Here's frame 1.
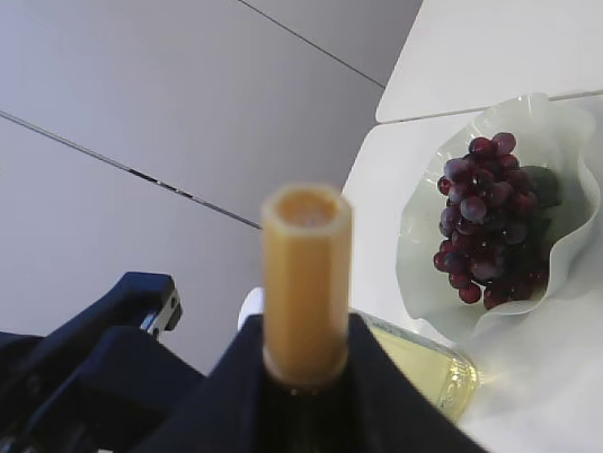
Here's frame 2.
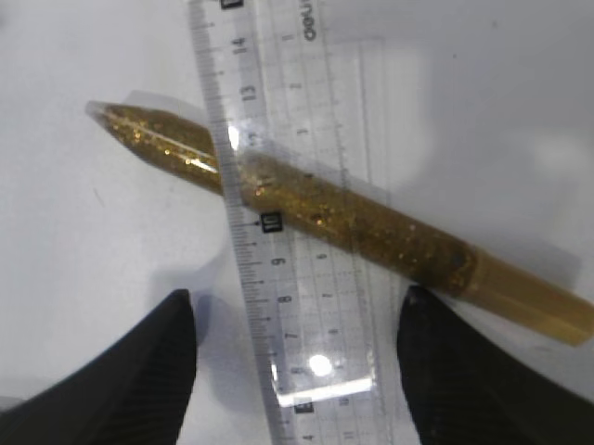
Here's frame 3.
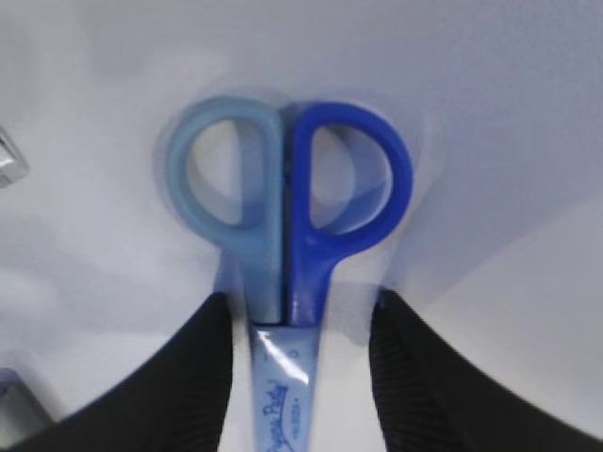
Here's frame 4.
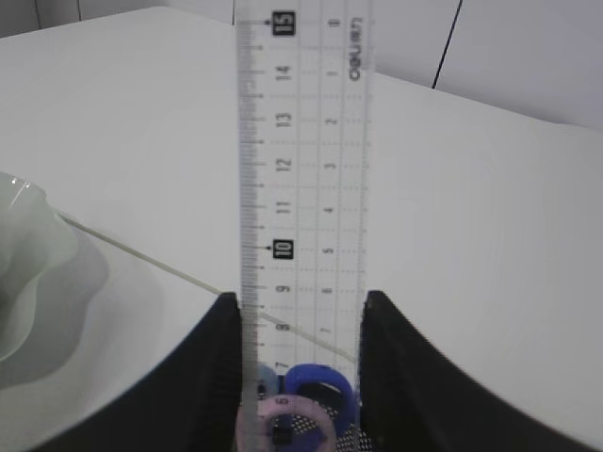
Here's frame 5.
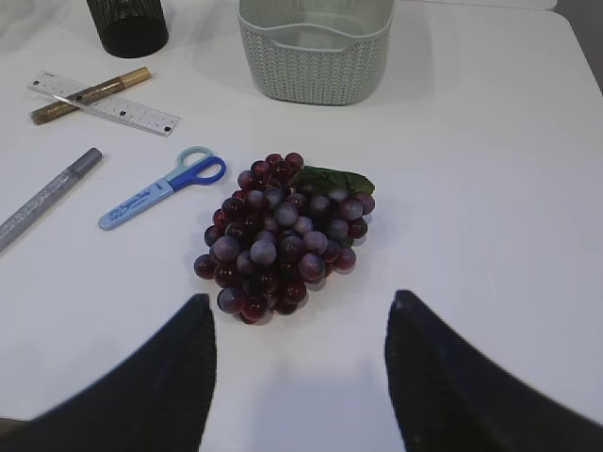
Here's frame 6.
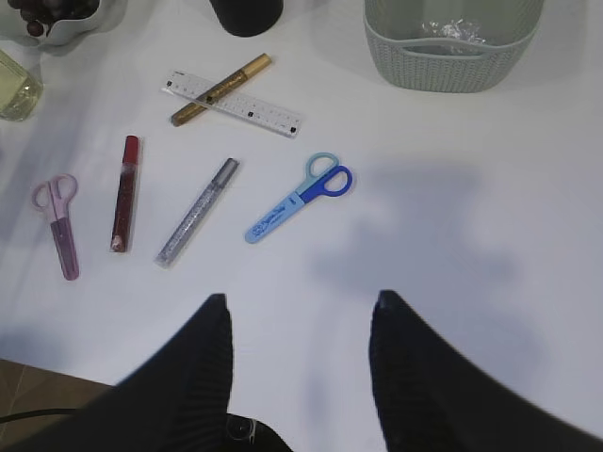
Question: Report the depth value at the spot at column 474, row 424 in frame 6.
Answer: Depth: 6.6 cm.

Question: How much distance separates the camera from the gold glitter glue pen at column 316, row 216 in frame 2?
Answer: 10.7 cm from the camera.

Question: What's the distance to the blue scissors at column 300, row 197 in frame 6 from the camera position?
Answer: I'd estimate 45.8 cm.

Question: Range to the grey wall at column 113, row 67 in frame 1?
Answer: Looks like 104.3 cm.

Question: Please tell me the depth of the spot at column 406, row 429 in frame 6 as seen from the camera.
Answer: It's 9.1 cm away.

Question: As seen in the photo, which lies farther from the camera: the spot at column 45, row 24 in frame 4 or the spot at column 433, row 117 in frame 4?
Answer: The spot at column 45, row 24 in frame 4 is further away.

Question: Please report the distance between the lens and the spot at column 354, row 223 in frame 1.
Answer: Estimated at 78.6 cm.

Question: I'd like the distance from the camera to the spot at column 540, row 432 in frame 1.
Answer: Approximately 40.2 cm.

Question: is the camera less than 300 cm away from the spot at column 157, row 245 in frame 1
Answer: yes

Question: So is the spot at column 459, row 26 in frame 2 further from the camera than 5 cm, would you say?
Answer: yes

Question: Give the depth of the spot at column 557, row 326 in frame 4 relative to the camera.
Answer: The camera is 35.4 cm from the spot at column 557, row 326 in frame 4.

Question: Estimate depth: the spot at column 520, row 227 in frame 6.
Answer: It's about 41.8 cm away.

